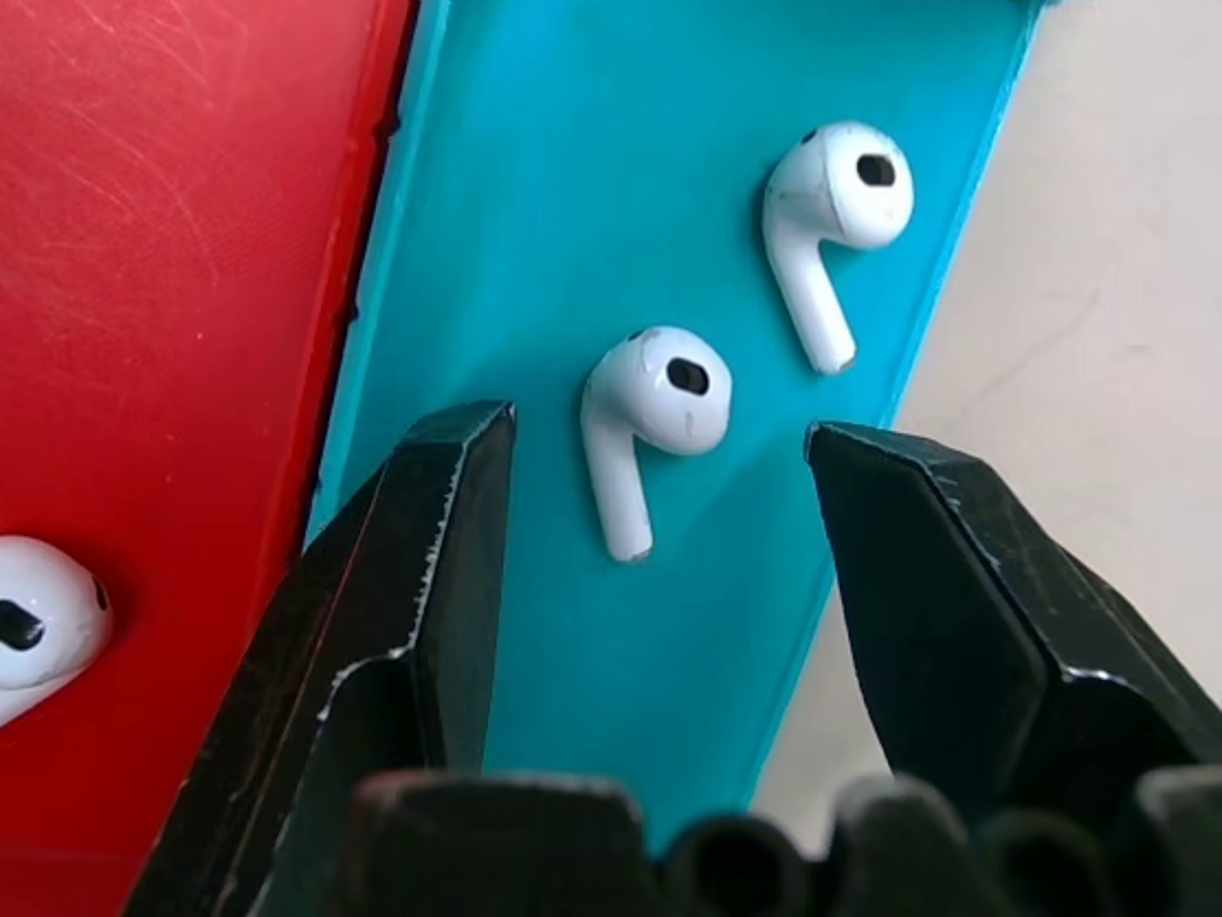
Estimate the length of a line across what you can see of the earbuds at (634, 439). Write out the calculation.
Actual size ≈ 2.3 cm
Opposite edges: (596, 498), (700, 339)
Apparent size = √((700 - 596)² + (498 - 339)²) = 190 px
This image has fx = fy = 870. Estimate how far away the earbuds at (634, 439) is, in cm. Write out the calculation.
Distance = focal length × actual size / apparent size = 870 × 2.3 / 190 = 10.5 cm
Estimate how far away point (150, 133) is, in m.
0.091
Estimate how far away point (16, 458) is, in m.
0.094
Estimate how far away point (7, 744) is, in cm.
10.2
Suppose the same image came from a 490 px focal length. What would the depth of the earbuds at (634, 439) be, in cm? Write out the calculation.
Distance = focal length × actual size / apparent size = 490 × 2.3 / 190 = 5.9 cm
